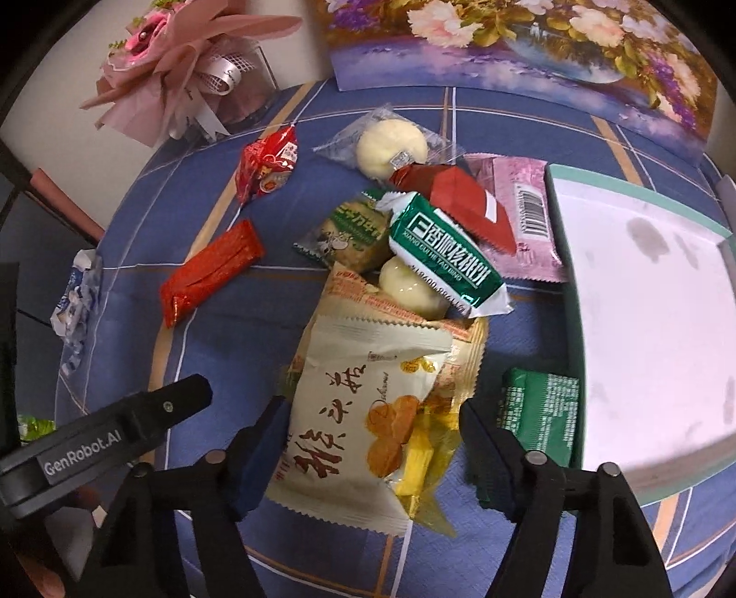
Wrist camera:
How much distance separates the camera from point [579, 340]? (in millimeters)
Point [579, 340] sits about 121 mm away.

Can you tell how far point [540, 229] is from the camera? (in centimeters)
I'd say 13.7 cm.

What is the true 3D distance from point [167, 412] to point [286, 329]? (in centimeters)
Close to 10.1 cm.

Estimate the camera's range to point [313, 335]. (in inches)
It's about 4.9 in away.

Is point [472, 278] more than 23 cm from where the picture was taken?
no

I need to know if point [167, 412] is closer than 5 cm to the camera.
no

